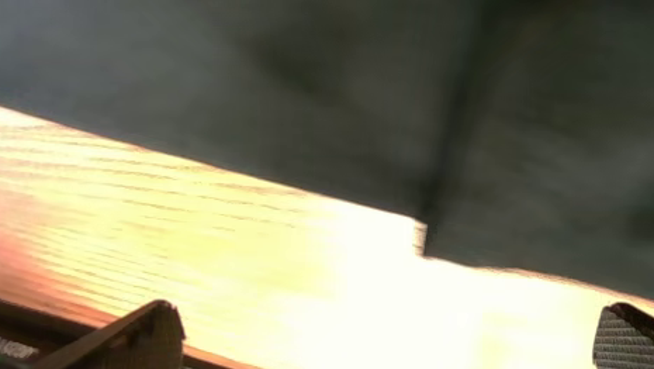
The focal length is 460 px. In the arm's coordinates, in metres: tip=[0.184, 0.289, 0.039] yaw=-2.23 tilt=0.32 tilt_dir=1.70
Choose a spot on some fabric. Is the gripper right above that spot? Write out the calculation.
Fabric: at (540, 76)
Spot straight below the gripper: (425, 183)
Error right in the picture ≈ 0.025 m
Error up in the picture ≈ 0.037 m
Picture right, in the arm's axes = (cos(yaw), sin(yaw)) = (cos(-2.23), sin(-2.23)) = (-0.612, -0.790)
Picture up, in the arm's axes = (-sin(yaw), cos(yaw)) = (0.790, -0.612)
Move = error right × picture right + error up × picture up = 0.025 × (-0.612, -0.790) + 0.037 × (0.790, -0.612) = (0.014, -0.042) m
Target = tip + move = (0.184, 0.289) + (0.014, -0.042) = (0.198, 0.247) m
Length of the move = √(0.014² + (-0.042)²) = 0.044 m
Lined up (within 0.02 m)? 0.044 ≥ 0.02, so no
